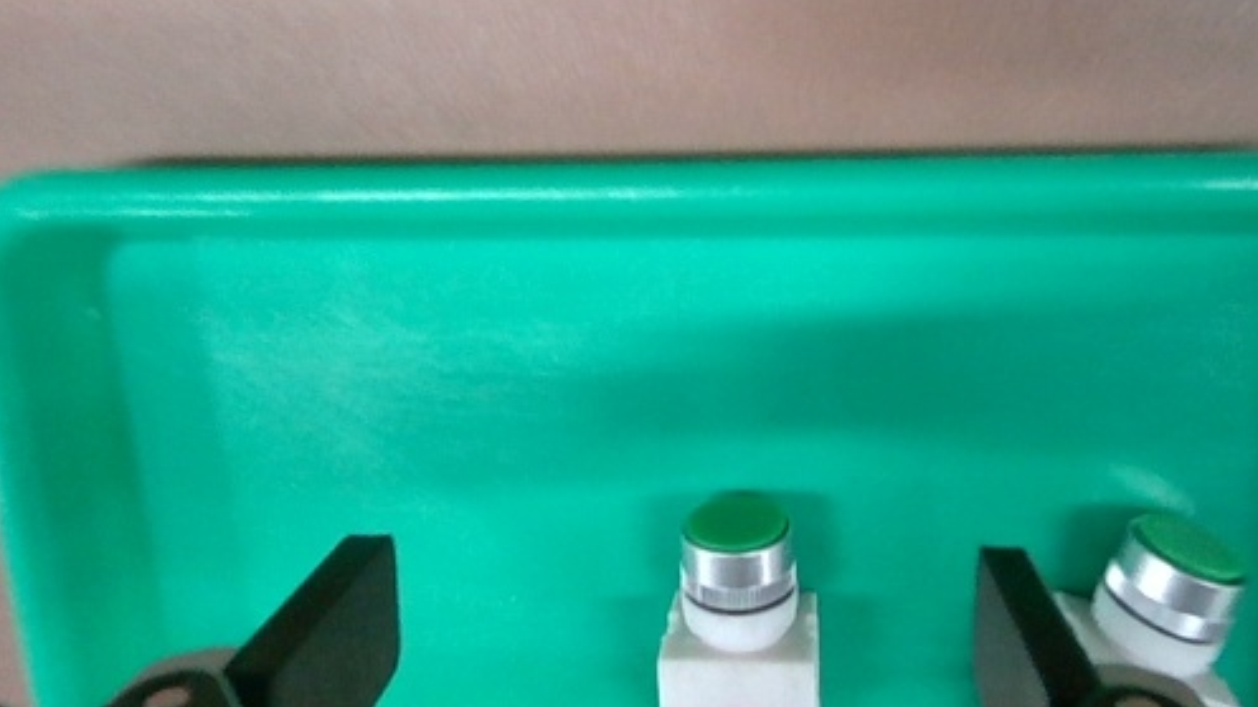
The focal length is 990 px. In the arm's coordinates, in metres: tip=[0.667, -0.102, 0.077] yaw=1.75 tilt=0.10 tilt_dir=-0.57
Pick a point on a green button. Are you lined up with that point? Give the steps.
Green button: pixel (736, 523)
Spot straight below the gripper: (730, 427)
Offset right in the image ≈ 0.003 m
Offset up in the image ≈ -0.020 m
Image right, in the arm's axes = (cos(yaw), sin(yaw)) = (cos(1.75), sin(1.75)) = (-0.178, 0.984)
Image up, in the arm's axes = (-sin(yaw), cos(yaw)) = (-0.984, -0.178)
Move = offset right * image right + offset up * image up = 0.003 * (-0.178, 0.984) + (-0.020) * (-0.984, -0.178) = (0.019, 0.007) m
New position = tip + move = (0.667, -0.102) + (0.019, 0.007) = (0.686, -0.095) m
Length of the move = sqrt(0.019^2 + 0.007^2) = 0.02025 m
Lined up (within 0.02 m)? 0.02025 >= 0.02, so no
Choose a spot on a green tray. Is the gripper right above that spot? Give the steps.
Green tray: pixel (500, 366)
Spot straight below the gripper: (730, 427)
Offset right in the image ≈ -0.057 m
Offset up in the image ≈ 0.015 m
Image right, in the arm's axes = (cos(yaw), sin(yaw)) = (cos(1.75), sin(1.75)) = (-0.178, 0.984)
Image up, in the arm's axes = (-sin(yaw), cos(yaw)) = (-0.984, -0.178)
Move = offset right * image right + offset up * image up = -0.057 * (-0.178, 0.984) + 0.015 * (-0.984, -0.178) = (-0.005, -0.059) m
New position = tip + move = (0.667, -0.102) + (-0.005, -0.059) = (0.662, -0.161) m
Length of the move = sqrt((-0.005)^2 + (-0.059)^2) = 0.059 m
Lined up (within 0.02 m)? 0.059 >= 0.02, so no
